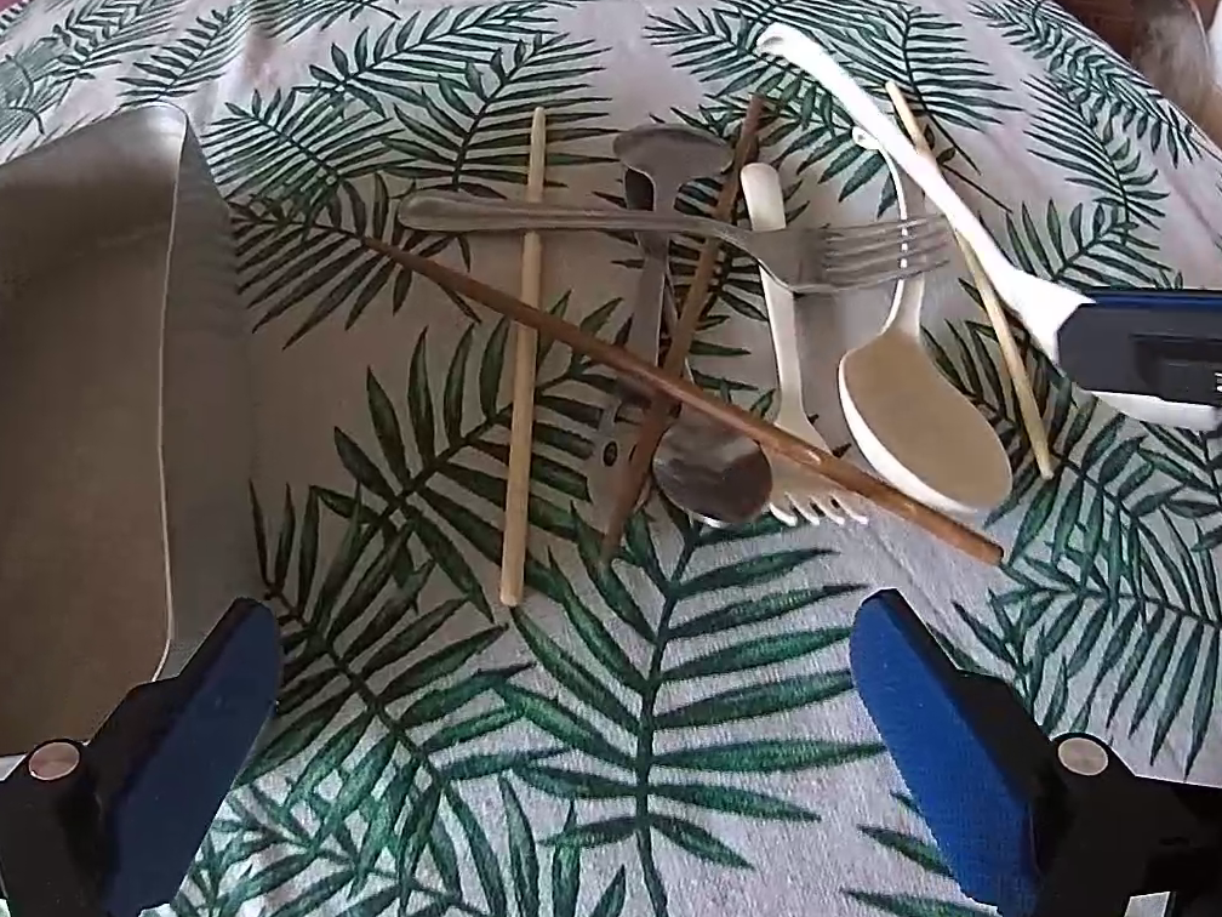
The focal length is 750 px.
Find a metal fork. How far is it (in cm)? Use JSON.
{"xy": [806, 260], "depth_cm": 22.9}
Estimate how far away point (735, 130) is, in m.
0.27
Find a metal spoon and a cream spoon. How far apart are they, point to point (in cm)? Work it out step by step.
Metal spoon: pixel (714, 477), depth: about 18.7 cm
Cream spoon: pixel (920, 422), depth: about 17.2 cm
Offset across the image: about 5.3 cm
Depth offset = 18.7 - 17.2 = 1.5 cm
Distance = sqrt(offset across the image^2 + depth offset^2) = sqrt(5.3^2 + 1.5^2) = 5.5 cm
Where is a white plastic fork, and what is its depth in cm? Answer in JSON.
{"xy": [781, 325], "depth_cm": 21.6}
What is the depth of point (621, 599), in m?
0.17
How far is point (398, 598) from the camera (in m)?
0.17
